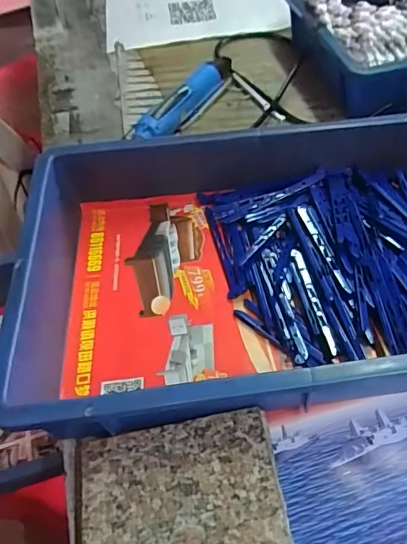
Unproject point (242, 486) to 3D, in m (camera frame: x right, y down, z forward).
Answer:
(0.029, 0.152, 0.316)

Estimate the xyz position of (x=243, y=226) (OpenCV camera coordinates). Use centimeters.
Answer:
(4.7, -4.3, 49.7)

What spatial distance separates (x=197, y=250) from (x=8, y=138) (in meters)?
0.597

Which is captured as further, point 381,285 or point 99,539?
point 381,285

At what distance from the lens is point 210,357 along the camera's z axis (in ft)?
1.351

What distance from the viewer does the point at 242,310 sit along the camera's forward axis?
43.7 centimetres

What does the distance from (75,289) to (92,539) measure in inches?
9.22

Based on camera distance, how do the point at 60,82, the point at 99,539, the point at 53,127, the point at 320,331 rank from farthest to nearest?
the point at 60,82
the point at 53,127
the point at 320,331
the point at 99,539

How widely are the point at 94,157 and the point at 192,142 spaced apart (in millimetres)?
97

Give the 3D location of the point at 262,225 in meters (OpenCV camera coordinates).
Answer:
(0.065, -0.043, 0.485)

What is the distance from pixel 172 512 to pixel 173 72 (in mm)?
615

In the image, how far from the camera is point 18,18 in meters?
2.332

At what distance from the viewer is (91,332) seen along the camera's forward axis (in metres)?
0.445

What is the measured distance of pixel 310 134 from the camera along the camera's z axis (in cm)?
49.4

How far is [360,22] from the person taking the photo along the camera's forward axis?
2.078 feet

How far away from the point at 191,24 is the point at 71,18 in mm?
204

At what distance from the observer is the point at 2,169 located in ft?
3.668

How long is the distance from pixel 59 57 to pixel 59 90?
0.116 m

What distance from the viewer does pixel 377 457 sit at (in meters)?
0.336

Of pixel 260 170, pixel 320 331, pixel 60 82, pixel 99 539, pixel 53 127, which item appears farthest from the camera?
pixel 60 82

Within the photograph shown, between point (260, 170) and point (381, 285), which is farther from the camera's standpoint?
point (260, 170)

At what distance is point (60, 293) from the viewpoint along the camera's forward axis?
0.470 meters

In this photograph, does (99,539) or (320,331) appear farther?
(320,331)
